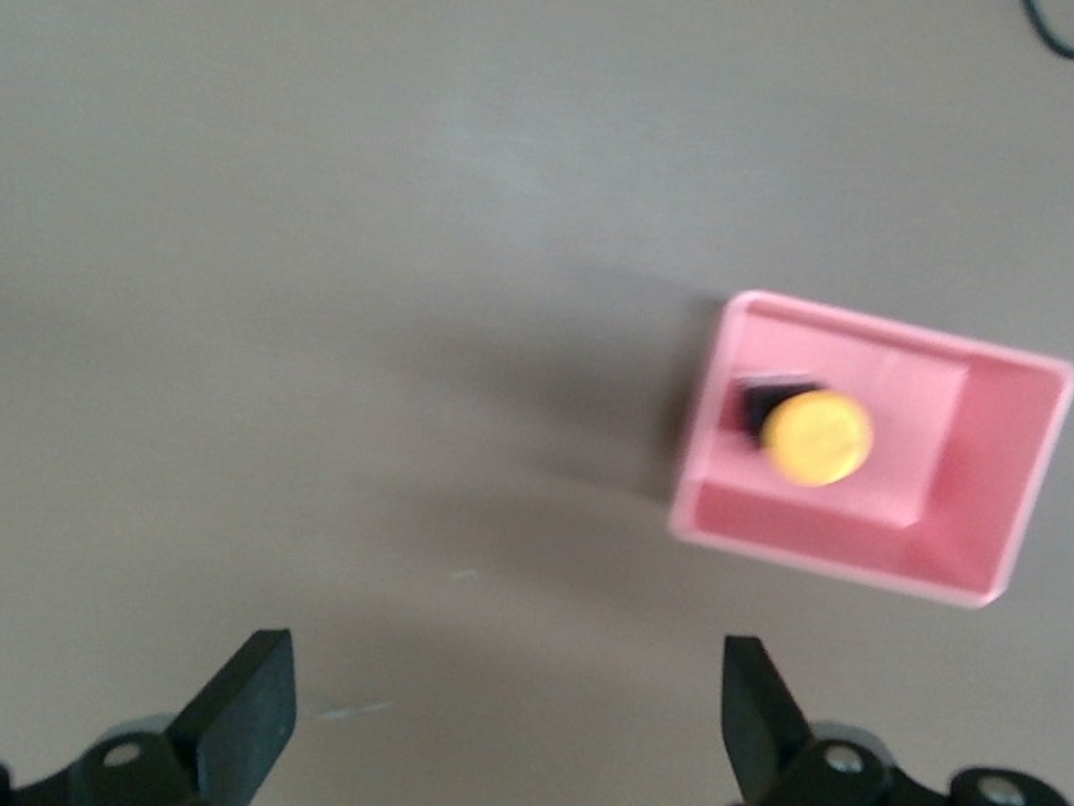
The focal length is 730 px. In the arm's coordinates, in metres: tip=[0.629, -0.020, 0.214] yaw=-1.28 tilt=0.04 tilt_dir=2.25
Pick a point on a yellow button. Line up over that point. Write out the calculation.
Yellow button: at (816, 436)
Going straight down, the gripper lands at: (555, 447)
Error right in the picture ~ 0.108 m
Error up in the picture ~ 0.022 m
Picture right, in the arm's axes = (cos(yaw), sin(yaw)) = (cos(-1.28), sin(-1.28)) = (0.287, -0.958)
Picture up, in the arm's axes = (-sin(yaw), cos(yaw)) = (0.958, 0.287)
Move = error right * picture right + error up * picture up = 0.108 * (0.287, -0.958) + 0.022 * (0.958, 0.287) = (0.052, -0.097) m
Target = tip + move = (0.629, -0.020) + (0.052, -0.097) = (0.681, -0.117) m
Distance to move = sqrt(0.052**2 + (-0.097)**2) = 0.110 m
Lined up to begin with (within 0.02 m)? 0.110 >= 0.02, so no
